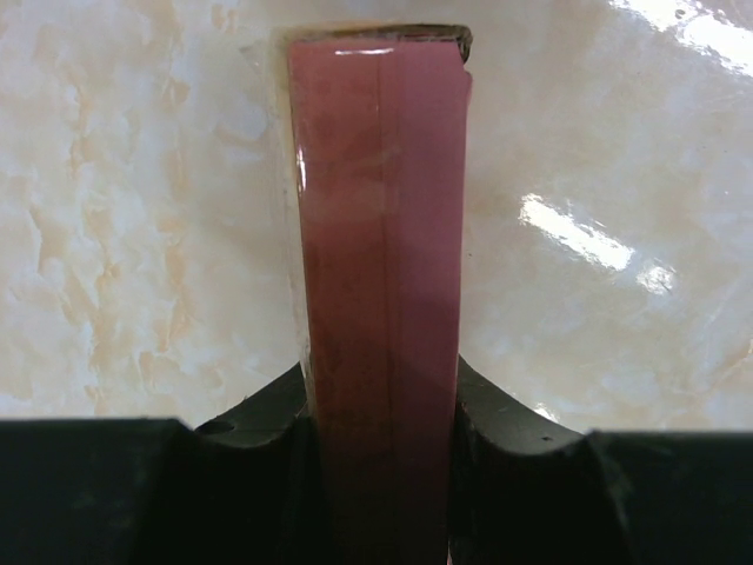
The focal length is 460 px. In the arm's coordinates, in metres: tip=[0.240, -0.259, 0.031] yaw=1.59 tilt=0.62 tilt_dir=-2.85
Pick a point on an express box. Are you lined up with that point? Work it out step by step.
Express box: pixel (379, 212)
Where the gripper would land, going straight down: (395, 322)
Error right in the image ≈ 0.014 m (measured parallel to the ground, though from here the point appears left of the landing spot)
Error up in the image ≈ 0.051 m
Image right, in the arm's axes = (cos(yaw), sin(yaw)) = (cos(1.59), sin(1.59)) = (-0.019, 1.000)
Image up, in the arm's axes = (-sin(yaw), cos(yaw)) = (-1.000, -0.019)
Move = error right * image right + error up * image up = 0.014 * (-0.019, 1.000) + 0.051 * (-1.000, -0.019) = (-0.051, 0.013) m
Target = tip + move = (0.240, -0.259) + (-0.051, 0.013) = (0.189, -0.246) m
Length of the move = sqrt((-0.051)^2 + 0.013^2) = 0.053 m
Lined up (within 0.02 m)? 0.053 >= 0.02, so no
